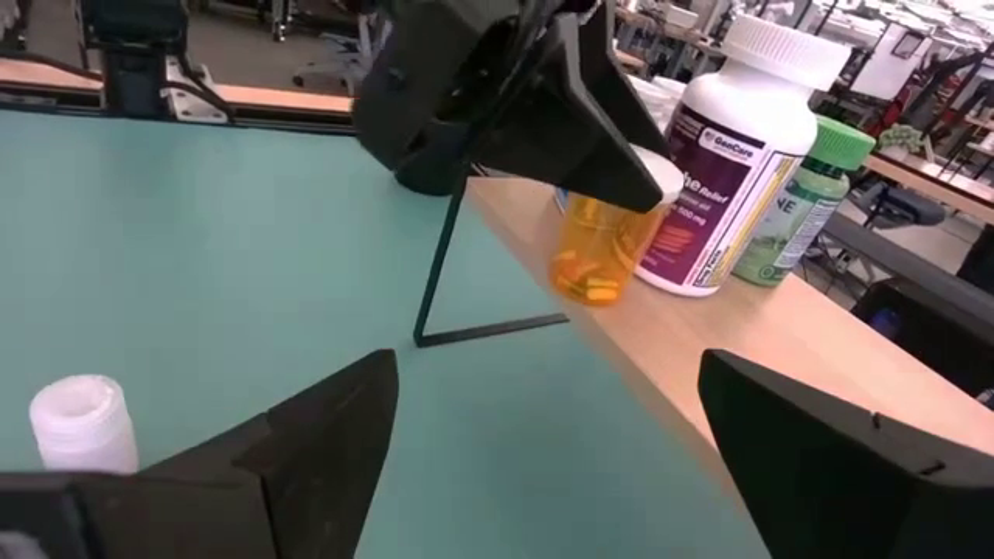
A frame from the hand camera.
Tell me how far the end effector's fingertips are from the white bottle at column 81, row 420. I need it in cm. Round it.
~21cm

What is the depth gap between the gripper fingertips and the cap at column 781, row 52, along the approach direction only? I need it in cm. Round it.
~14cm

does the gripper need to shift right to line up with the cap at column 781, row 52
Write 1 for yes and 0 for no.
1

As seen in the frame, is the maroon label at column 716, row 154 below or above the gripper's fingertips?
Above

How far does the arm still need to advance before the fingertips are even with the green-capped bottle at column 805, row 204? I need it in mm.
~178mm

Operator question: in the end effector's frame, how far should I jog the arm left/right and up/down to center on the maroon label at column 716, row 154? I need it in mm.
Right by 92mm, up by 29mm

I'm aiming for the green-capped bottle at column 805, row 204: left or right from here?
Right

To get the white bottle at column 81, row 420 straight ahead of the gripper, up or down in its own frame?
Down

